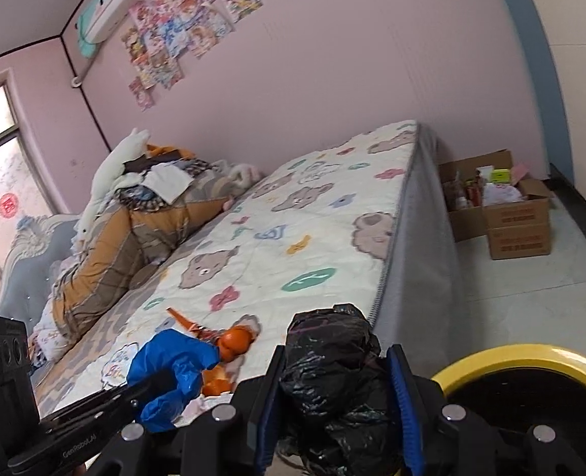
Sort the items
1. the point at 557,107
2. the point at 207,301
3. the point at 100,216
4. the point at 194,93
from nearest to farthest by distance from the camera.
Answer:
the point at 207,301
the point at 557,107
the point at 100,216
the point at 194,93

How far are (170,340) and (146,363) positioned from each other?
2.6cm

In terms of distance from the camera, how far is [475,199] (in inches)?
51.80

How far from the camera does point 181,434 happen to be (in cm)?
6.8

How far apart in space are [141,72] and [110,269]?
1.509 metres

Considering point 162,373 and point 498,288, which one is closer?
point 162,373

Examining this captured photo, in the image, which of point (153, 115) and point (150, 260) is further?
point (153, 115)

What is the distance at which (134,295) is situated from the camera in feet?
4.060

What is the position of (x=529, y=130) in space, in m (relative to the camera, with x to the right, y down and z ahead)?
(1.194, -0.615, 1.211)

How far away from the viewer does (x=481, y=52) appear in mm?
1126

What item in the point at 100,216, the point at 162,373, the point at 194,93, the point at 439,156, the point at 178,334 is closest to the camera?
the point at 162,373

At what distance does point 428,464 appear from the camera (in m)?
0.053

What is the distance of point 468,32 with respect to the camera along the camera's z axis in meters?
1.099

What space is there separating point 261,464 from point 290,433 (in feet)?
0.090

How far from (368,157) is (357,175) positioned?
16.4cm

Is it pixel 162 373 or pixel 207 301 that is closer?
pixel 162 373

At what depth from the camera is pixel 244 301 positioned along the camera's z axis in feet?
2.026

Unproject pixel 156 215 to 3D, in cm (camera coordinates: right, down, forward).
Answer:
(-68.8, -12.4, 145.4)

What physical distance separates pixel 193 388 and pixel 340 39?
1.684m

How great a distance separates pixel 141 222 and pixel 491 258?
1.624 meters

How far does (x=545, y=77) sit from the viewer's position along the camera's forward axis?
871 mm

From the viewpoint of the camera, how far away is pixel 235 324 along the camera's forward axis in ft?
1.778

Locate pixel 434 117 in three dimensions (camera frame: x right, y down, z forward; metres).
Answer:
(0.706, -0.653, 1.423)
